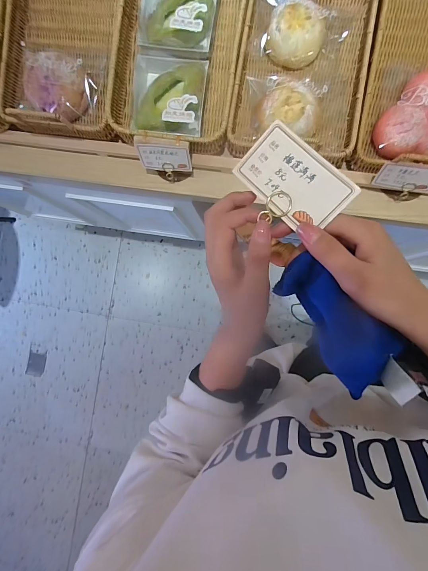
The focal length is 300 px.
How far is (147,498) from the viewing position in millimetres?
238

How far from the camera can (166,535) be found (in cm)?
18.0

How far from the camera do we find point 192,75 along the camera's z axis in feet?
1.588

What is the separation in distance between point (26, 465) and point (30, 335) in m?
0.598

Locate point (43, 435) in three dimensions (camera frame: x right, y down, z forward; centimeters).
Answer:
(-79.3, 69.8, 139.4)

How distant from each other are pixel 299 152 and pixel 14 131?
60.2 cm

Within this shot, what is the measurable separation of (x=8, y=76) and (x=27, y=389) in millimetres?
1322

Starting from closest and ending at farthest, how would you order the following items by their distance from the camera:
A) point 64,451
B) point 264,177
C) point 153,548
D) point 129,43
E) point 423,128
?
point 153,548 → point 264,177 → point 423,128 → point 129,43 → point 64,451

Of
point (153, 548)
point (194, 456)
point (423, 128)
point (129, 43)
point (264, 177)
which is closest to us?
point (153, 548)

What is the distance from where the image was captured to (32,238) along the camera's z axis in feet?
4.758

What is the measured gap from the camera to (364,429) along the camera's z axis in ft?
0.755

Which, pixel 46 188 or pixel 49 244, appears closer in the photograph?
pixel 46 188

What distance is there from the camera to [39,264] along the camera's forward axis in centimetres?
142.5

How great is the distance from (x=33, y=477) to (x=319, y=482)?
169.3 centimetres

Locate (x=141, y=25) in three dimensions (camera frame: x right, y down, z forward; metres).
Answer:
(-0.120, -0.431, 0.497)

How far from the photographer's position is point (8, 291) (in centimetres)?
144.1

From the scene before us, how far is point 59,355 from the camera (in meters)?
1.393

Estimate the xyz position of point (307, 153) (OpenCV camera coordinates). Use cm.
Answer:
(7.4, -10.4, 23.7)

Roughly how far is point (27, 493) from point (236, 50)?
185.3 centimetres

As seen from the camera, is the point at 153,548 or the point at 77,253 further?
the point at 77,253

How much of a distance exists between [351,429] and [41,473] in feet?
5.392

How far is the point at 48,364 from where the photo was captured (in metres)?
1.398
